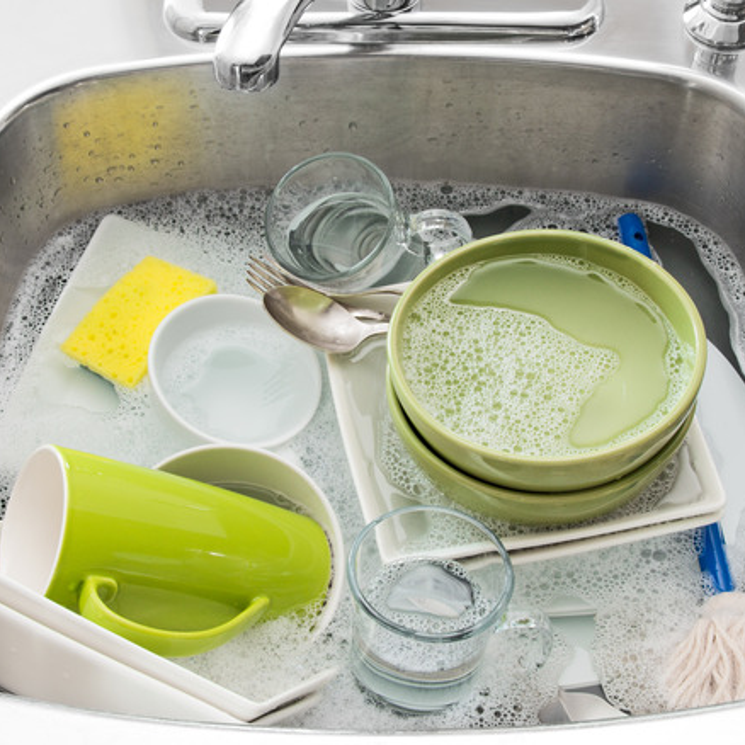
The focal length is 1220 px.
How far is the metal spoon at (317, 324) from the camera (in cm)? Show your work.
Edges: (262, 296), (384, 338)
Real size across the view ≈ 8.5 cm
Size in the image = sqrt((384 - 262)^2 + (338 - 296)^2) = 129 px
Distance = focal length * real size / size in the image = 1220 * 8.5 / 129 = 80.4 cm
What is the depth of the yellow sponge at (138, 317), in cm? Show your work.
Edges: (181, 266), (92, 372)
Real size across the view ≈ 9.7 cm
Size in the image = sqrt((181 - 92)^2 + (372 - 266)^2) = 138 px
Distance = focal length * real size / size in the image = 1220 * 9.7 / 138 = 85.8 cm
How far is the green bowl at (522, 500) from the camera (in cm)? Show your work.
Edges: (387, 403), (689, 430)
Real size across the view ≈ 17.4 cm
Size in the image = sqrt((689 - 387)^2 + (430 - 403)^2) = 303 px
Distance = focal length * real size / size in the image = 1220 * 17.4 / 303 = 70.1 cm
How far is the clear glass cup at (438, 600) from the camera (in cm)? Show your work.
Edges: (427, 504), (427, 713)
Real size across the view ≈ 12.1 cm
Size in the image = 713 - 504 = 209 px
Distance = focal length * real size / size in the image = 1220 * 12.1 / 209 = 70.6 cm
